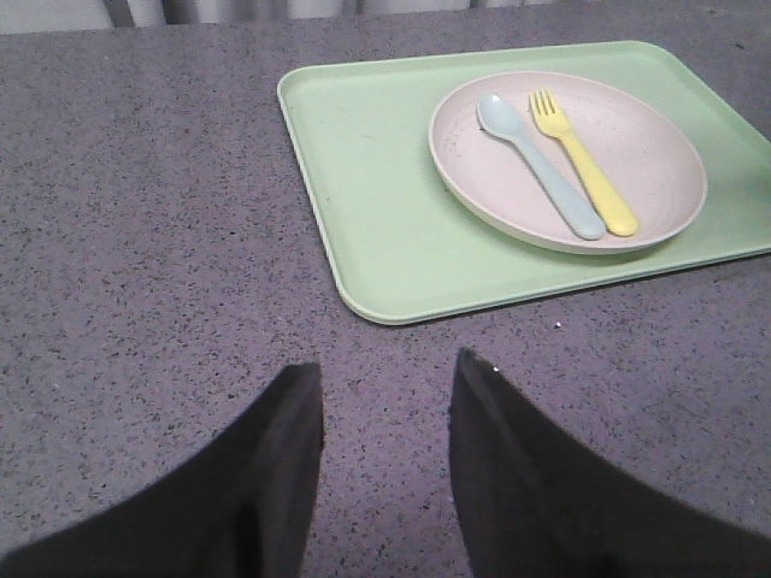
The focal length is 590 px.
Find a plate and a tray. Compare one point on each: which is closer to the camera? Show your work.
Plate: pixel (643, 153), depth ≈ 46.3 cm
Tray: pixel (411, 253), depth ≈ 38.7 cm
Compare the depths: 38.7 < 46.3
Closer to the camera: tray
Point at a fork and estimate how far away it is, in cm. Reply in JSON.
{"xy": [549, 117], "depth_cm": 48.6}
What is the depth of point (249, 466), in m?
0.08
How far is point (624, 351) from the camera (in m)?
0.35
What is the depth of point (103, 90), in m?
0.48
